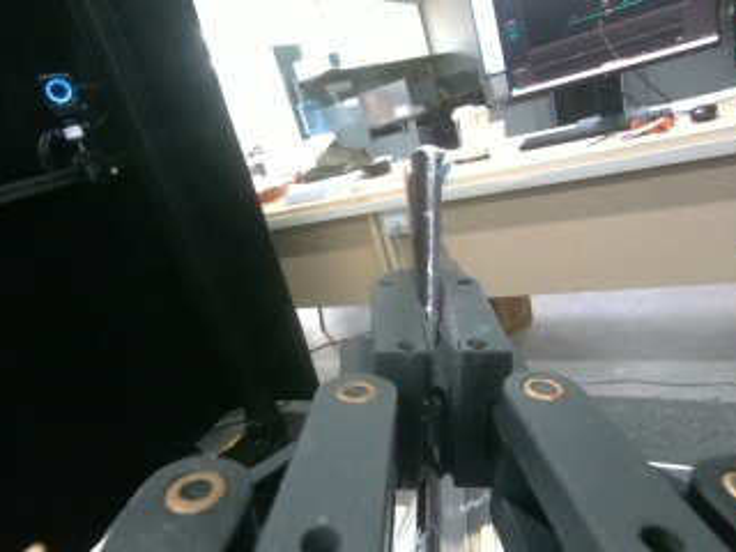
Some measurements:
Query: Give the depth of point [679, 341] relative to the camera. (Unit: metres) Round it. Reply in plain English.
Result: Point [679, 341] sits about 1.7 m away.
Query: Give me the depth of point [465, 244]. (Unit: metres) Round it. Reply in plain English.
Result: Maybe 1.6 m.
Query: What's the z-distance of point [670, 300] from the camera? (Unit: metres) Round it. Reply in plain English.
Result: Around 1.9 m.
Query: Is point [295, 281] nearer than 4 m to the camera or not? (yes/no)
Result: Yes.
Query: How far does point [129, 376] lie from the point of view of this shot? (Unit: metres) Round it. Reply in plain English.
Result: About 1.5 m.
